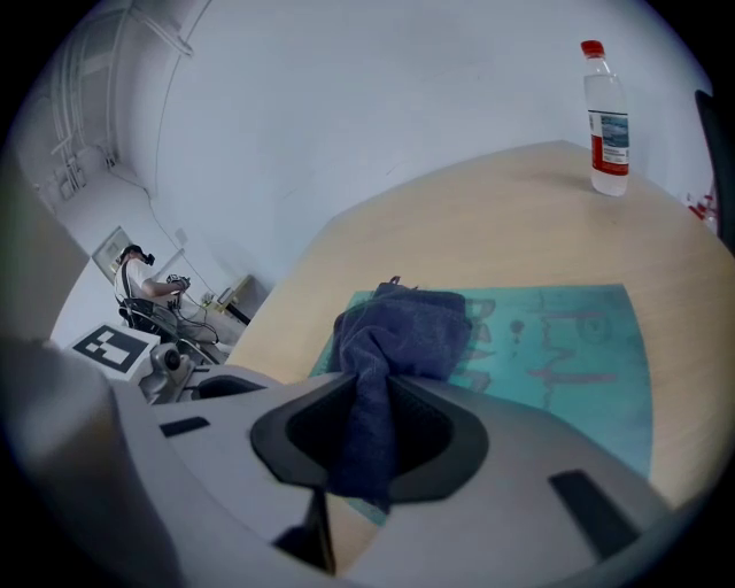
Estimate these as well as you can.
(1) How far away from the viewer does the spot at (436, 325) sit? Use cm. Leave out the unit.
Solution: 12
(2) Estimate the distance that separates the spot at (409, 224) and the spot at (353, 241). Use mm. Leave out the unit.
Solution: 159
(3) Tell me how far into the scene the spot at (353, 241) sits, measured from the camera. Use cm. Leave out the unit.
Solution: 44
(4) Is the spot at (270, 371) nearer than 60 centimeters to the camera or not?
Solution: Yes.
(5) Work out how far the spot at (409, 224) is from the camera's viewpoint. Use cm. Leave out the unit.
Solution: 35
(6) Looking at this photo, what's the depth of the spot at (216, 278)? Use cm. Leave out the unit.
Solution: 176
